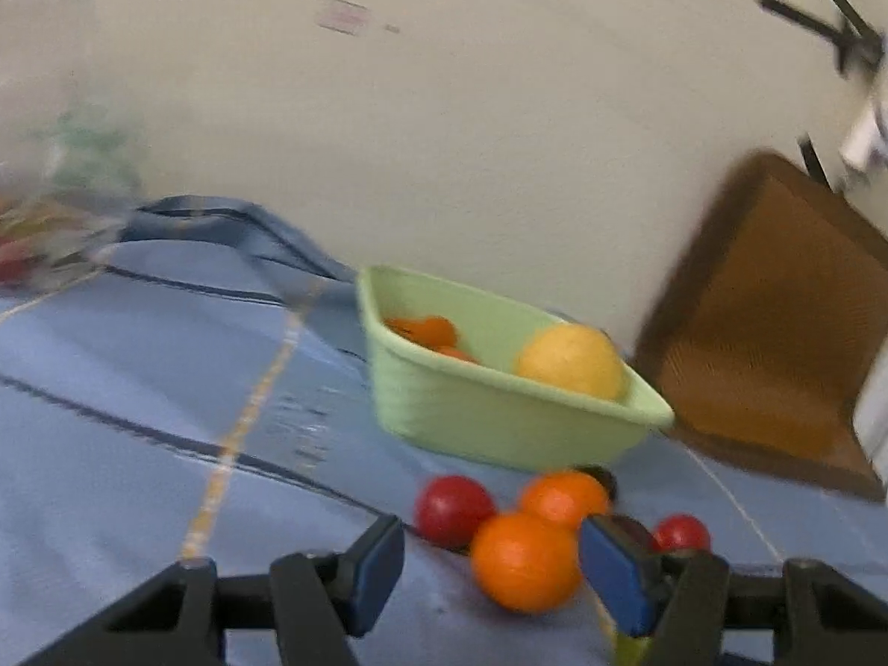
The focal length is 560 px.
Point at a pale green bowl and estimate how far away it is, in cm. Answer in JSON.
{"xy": [486, 415], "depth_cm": 25.7}
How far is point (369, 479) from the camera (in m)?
0.228
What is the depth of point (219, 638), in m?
0.075
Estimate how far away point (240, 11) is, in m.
0.300
